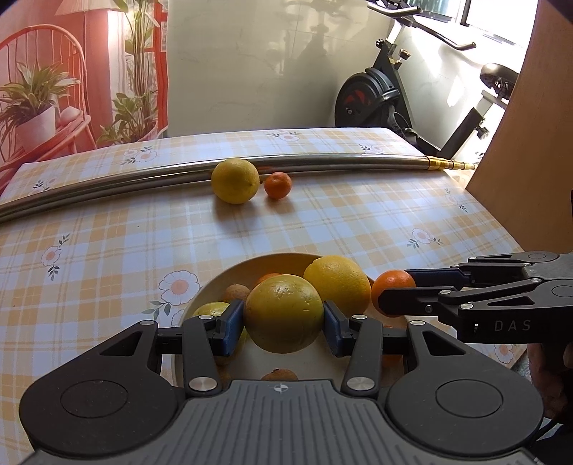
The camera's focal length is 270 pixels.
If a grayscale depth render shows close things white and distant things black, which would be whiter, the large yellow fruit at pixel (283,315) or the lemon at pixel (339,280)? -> The large yellow fruit
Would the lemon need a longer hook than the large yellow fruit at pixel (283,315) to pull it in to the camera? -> Yes
